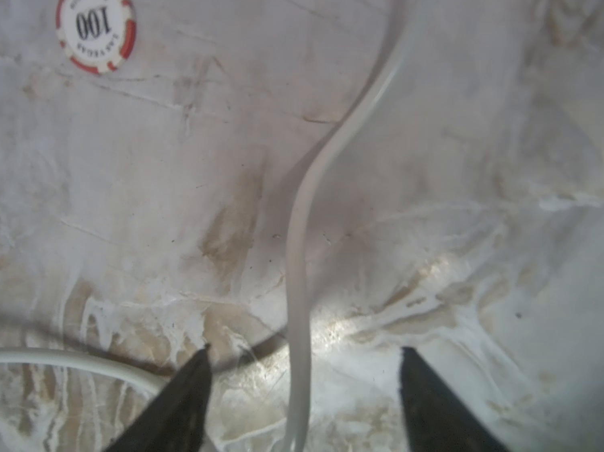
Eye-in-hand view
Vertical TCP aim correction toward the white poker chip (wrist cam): up
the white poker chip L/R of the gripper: left
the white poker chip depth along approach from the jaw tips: 9.0 centimetres
